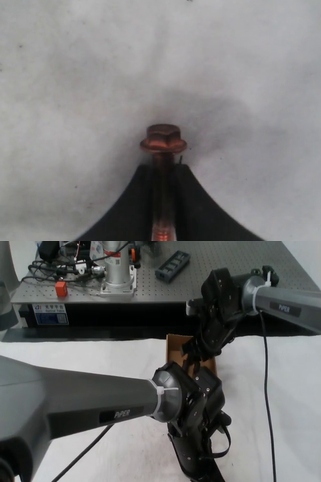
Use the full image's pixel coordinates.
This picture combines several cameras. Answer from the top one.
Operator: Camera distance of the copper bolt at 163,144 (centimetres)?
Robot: Roughly 10.8 centimetres.
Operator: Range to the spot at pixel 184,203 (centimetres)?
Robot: Roughly 8.5 centimetres from the viewpoint.
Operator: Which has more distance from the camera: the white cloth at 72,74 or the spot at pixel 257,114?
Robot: The spot at pixel 257,114, by depth.
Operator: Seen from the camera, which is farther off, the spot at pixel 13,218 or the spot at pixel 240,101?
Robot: The spot at pixel 240,101, it's more distant.
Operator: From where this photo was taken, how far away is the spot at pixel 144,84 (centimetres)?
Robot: Roughly 12.0 centimetres from the viewpoint.
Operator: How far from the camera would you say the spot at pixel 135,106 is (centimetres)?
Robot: About 12.0 centimetres from the camera.
